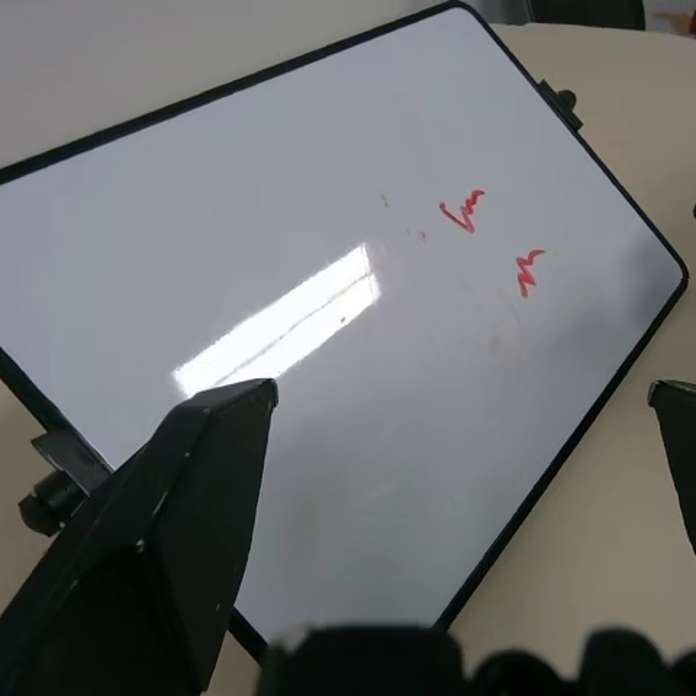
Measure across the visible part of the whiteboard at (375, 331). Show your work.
Real size ~ 19.4 cm
Endpoints: (161, 114), (531, 490)
Size in pixels = sqrt((531 - 161)**2 + (490 - 114)**2) = 528 px
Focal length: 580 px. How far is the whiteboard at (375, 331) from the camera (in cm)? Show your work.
Distance = focal length * real size / size in pixels = 580 * 19.4 / 528 = 21.3 cm
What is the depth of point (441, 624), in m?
0.18
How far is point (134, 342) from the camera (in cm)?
17.2
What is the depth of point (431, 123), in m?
0.26
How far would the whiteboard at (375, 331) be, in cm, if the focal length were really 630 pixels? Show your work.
Distance = focal length * real size / size in pixels = 630 * 19.4 / 528 = 23.1 cm
